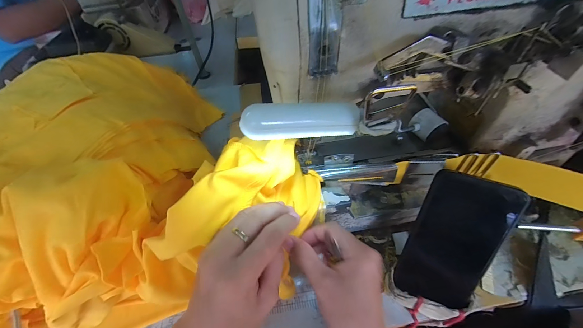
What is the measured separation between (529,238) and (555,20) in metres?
0.320

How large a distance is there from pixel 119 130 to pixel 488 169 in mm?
435

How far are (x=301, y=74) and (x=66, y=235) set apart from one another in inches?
9.85

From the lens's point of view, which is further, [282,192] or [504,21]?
[282,192]

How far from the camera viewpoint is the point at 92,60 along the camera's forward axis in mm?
453

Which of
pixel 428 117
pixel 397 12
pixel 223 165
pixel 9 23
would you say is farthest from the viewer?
pixel 9 23

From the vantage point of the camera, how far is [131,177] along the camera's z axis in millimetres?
253

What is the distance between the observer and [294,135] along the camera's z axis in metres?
0.172

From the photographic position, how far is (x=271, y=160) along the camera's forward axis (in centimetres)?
24.5

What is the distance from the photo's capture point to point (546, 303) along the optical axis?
0.997 feet

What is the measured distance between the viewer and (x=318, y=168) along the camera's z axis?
0.955 ft

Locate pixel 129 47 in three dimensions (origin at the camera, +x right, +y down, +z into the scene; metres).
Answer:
(-0.466, -0.335, 0.713)

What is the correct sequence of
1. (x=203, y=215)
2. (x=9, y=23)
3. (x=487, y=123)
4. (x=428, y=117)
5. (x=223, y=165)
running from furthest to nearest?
1. (x=9, y=23)
2. (x=428, y=117)
3. (x=487, y=123)
4. (x=223, y=165)
5. (x=203, y=215)

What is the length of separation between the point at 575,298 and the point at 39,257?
0.591 metres

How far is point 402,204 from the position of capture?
323 millimetres

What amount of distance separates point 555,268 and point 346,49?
0.408 meters

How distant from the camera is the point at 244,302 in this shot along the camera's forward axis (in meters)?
0.178

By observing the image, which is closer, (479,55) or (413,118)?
(479,55)

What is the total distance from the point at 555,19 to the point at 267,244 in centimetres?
24.7

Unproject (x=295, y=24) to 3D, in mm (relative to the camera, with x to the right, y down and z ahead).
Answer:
(2, -85, 151)

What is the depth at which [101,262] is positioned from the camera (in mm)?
234

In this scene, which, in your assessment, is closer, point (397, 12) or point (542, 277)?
point (397, 12)

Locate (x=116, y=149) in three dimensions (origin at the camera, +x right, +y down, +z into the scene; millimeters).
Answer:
(-211, -18, 300)
